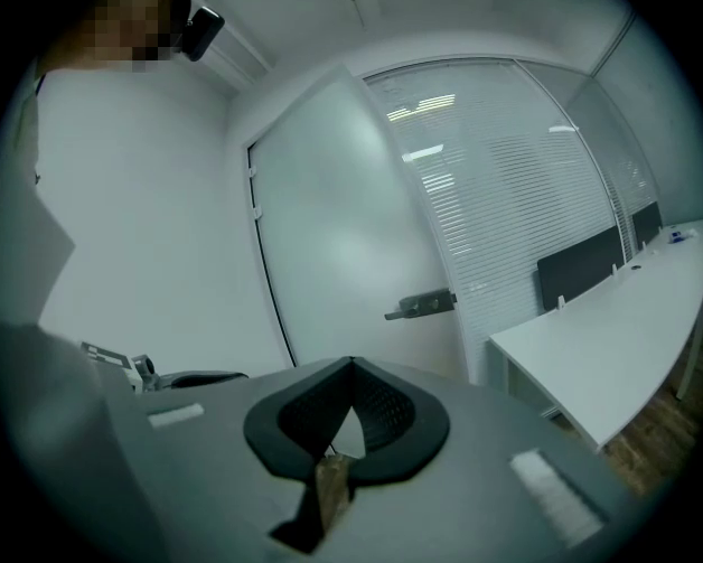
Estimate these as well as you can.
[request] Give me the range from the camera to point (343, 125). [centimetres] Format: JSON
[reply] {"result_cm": 72.4}
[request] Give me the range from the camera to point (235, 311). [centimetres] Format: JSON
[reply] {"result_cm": 79.0}
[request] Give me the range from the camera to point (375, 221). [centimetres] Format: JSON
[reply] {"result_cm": 72.2}
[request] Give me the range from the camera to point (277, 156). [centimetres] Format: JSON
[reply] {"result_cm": 85.2}
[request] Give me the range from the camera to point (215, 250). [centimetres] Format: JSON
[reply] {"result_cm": 79.0}
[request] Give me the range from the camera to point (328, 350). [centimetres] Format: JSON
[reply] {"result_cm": 83.4}
